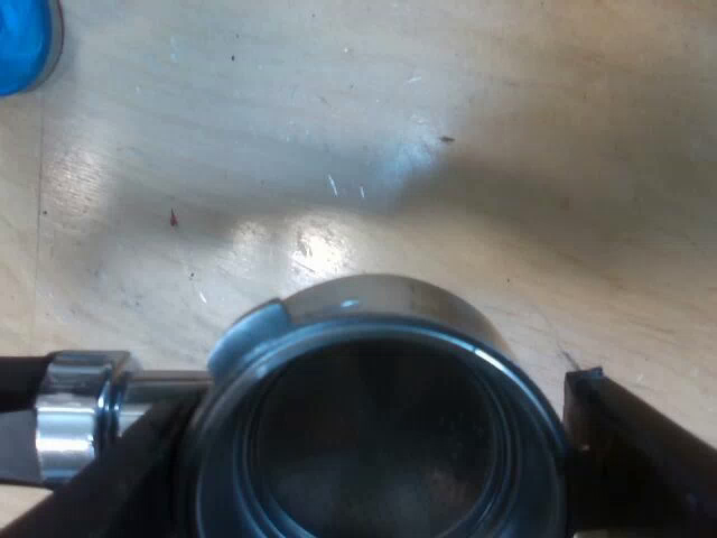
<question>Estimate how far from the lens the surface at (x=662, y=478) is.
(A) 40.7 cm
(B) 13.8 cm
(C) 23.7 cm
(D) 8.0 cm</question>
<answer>D</answer>
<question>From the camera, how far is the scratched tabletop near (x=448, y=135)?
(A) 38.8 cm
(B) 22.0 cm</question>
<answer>B</answer>
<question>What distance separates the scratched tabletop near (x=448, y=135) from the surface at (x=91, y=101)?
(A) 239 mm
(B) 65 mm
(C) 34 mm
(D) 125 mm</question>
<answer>D</answer>
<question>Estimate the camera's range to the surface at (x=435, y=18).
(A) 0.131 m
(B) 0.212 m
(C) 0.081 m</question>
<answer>B</answer>
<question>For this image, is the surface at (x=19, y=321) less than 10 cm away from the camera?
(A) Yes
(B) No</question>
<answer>B</answer>
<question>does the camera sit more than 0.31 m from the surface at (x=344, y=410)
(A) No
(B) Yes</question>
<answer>A</answer>
